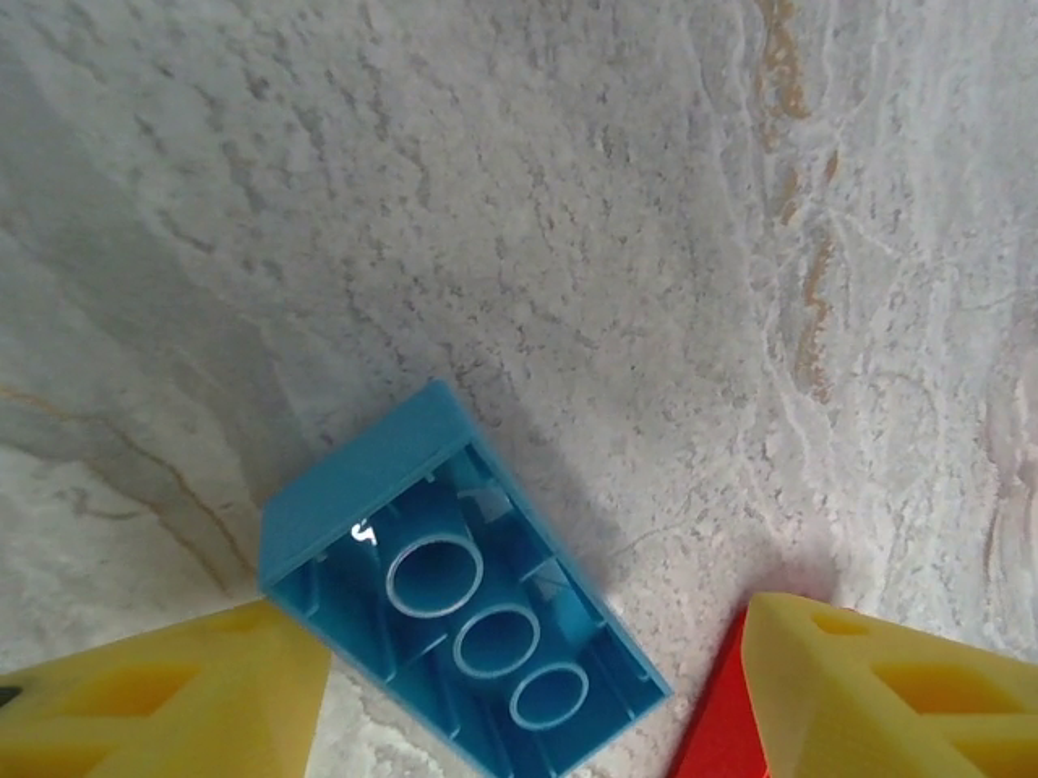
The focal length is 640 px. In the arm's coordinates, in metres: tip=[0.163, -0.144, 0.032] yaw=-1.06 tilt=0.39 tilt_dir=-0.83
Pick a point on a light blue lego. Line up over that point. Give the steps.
Light blue lego: at (471, 615)
Spot straight below the gripper: (534, 626)
Gap right in the picture ~ -0.010 m
Gap up in the picture ~ 0.005 m
Picture right, in the arm's axes = (cos(yaw), sin(yaw)) = (cos(-1.06), sin(-1.06)) = (0.489, -0.872)
Picture up, in the arm's axes = (-sin(yaw), cos(yaw)) = (0.872, 0.489)
Move = gap right * picture right + gap up * picture up = -0.010 * (0.489, -0.872) + 0.005 * (0.872, 0.489) = (-0.001, 0.011) m
Target = tip + move = (0.163, -0.144) + (-0.001, 0.011) = (0.162, -0.133) m
Distance to move = sqrt((-0.001)**2 + 0.011**2) = 0.011 m
Already lined up (within 0.02 m)? 0.011 < 0.02, so yes
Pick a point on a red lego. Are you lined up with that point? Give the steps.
Red lego: at (714, 749)
Spot straight below the gripper: (534, 626)
Gap right in the picture ~ 0.049 m
Gap up in the picture ~ -0.060 m
Picture right, in the arm's axes = (cos(yaw), sin(yaw)) = (cos(-1.06), sin(-1.06)) = (0.489, -0.872)
Picture up, in the arm's axes = (-sin(yaw), cos(yaw)) = (0.872, 0.489)
Move = gap right * picture right + gap up * picture up = 0.049 * (0.489, -0.872) + (-0.060) * (0.872, 0.489) = (-0.028, -0.072) m
Target = tip + move = (0.163, -0.144) + (-0.028, -0.072) = (0.135, -0.216) m
Distance to move = sqrt((-0.028)**2 + (-0.072)**2) = 0.077 m
Lined up (within 0.02 m)? 0.077 >= 0.02, so no
